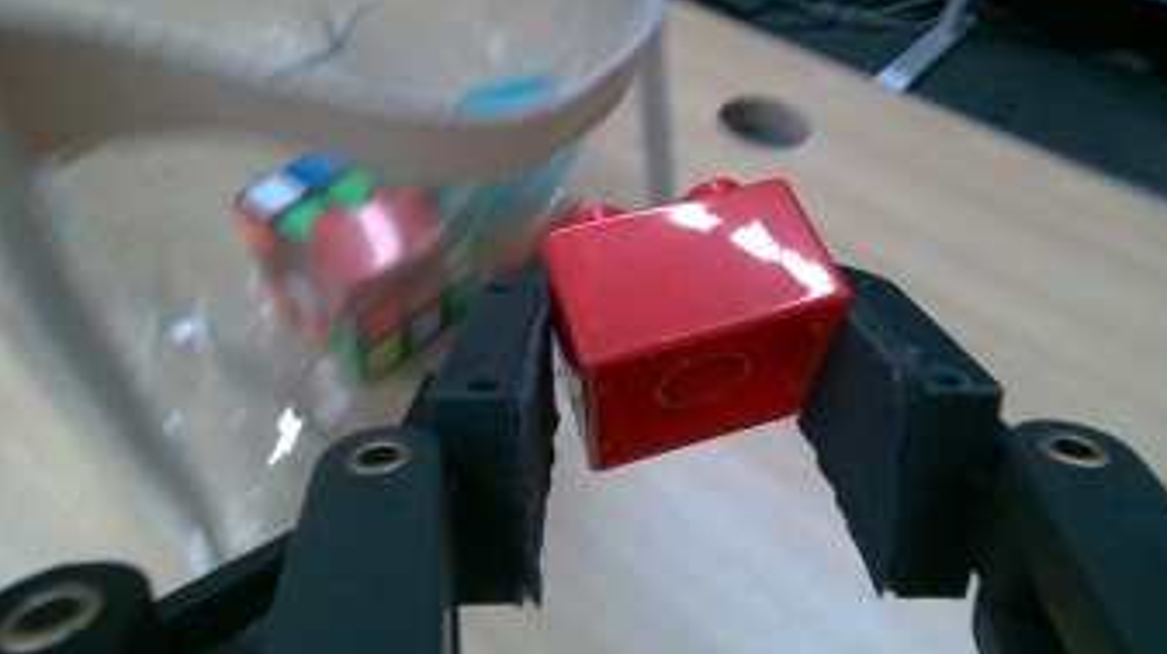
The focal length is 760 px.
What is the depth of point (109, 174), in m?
0.33
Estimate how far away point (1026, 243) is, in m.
0.35
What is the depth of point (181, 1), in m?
0.44
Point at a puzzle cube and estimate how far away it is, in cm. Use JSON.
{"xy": [368, 264], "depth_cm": 21.0}
